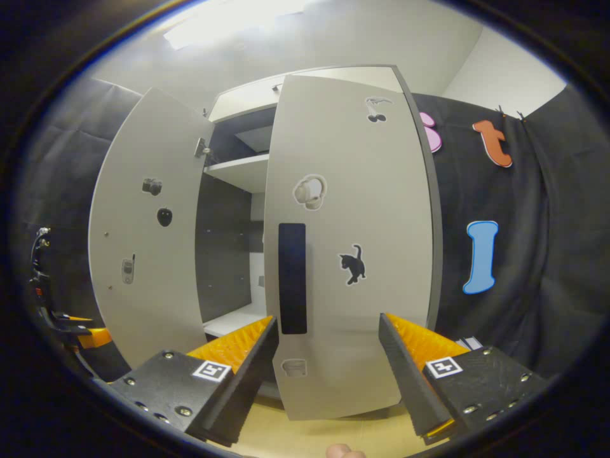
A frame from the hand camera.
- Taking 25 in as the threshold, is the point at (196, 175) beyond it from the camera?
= No
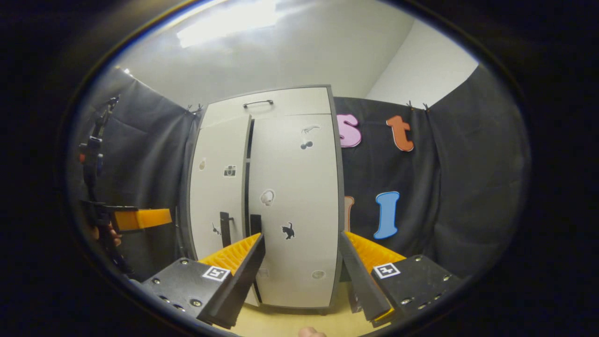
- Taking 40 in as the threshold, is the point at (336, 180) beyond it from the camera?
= No
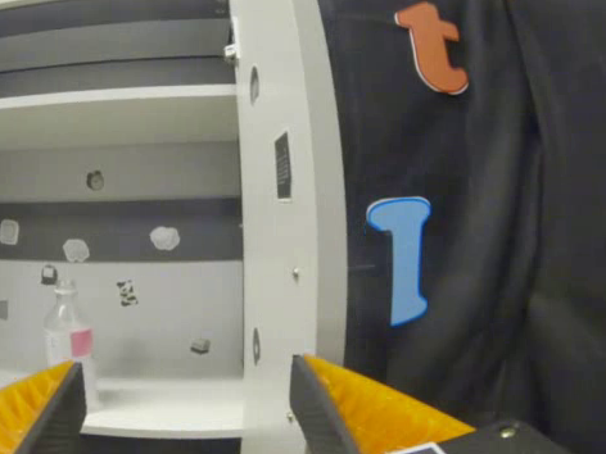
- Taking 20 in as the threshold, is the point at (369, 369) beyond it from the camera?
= Yes
